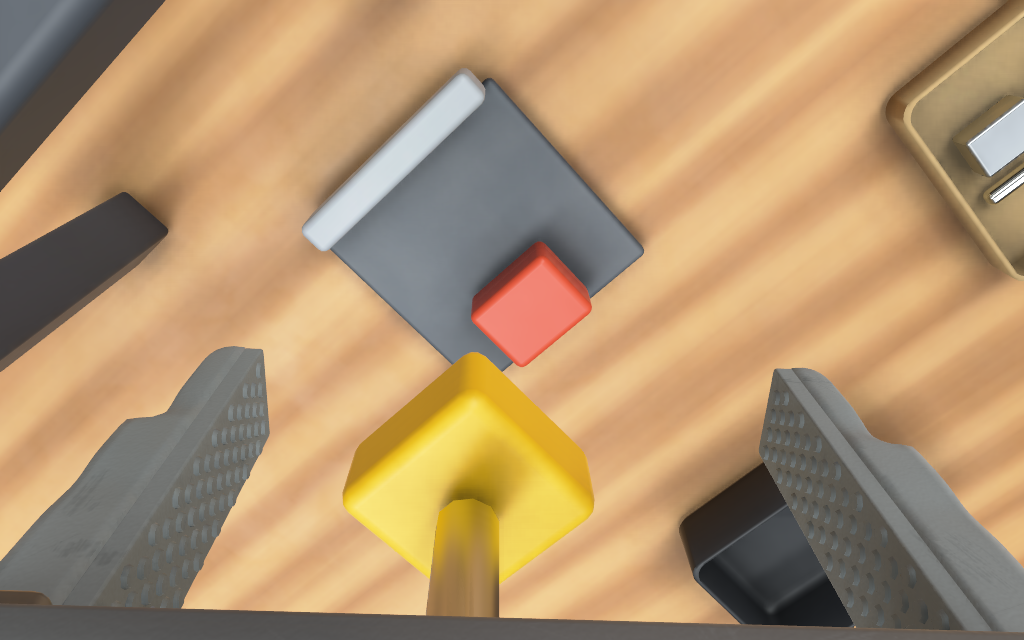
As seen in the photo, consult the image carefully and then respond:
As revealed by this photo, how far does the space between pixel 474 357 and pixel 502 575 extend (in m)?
0.059

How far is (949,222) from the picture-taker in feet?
1.385

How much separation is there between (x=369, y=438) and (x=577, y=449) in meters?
0.059

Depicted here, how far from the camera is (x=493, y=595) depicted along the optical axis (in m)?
0.173

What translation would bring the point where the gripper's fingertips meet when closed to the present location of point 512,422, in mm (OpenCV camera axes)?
(-1, 9, 38)

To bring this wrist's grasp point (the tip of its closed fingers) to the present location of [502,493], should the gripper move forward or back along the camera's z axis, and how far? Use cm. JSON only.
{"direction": "forward", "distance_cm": 4.1}

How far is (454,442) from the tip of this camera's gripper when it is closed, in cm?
4.1

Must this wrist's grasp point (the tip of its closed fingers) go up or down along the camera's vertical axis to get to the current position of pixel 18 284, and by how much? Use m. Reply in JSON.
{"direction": "up", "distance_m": 0.030}

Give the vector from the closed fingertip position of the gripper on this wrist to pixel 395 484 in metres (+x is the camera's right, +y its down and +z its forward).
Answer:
(-0.031, 0.025, 0.040)

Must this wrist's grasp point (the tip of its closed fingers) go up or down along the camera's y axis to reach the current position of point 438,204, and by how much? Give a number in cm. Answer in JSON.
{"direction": "up", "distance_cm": 7.5}

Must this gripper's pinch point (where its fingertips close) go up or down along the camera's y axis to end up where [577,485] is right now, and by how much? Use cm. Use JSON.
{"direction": "down", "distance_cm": 2.6}

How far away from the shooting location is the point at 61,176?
0.406 m

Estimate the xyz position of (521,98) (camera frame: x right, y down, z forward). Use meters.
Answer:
(0.005, -0.109, 0.395)

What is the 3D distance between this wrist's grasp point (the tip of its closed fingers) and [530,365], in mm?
289

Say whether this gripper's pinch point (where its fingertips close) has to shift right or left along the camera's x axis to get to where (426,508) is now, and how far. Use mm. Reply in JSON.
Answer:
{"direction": "left", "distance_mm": 23}

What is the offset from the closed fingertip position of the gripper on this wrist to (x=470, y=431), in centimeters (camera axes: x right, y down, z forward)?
(-1.2, 1.1, 3.4)

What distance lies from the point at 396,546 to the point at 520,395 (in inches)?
2.03

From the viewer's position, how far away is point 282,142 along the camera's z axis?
0.401 meters

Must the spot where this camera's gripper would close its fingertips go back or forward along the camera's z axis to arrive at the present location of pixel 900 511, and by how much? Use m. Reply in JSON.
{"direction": "back", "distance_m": 0.047}

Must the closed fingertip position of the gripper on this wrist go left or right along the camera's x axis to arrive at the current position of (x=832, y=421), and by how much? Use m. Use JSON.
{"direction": "right", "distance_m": 0.055}
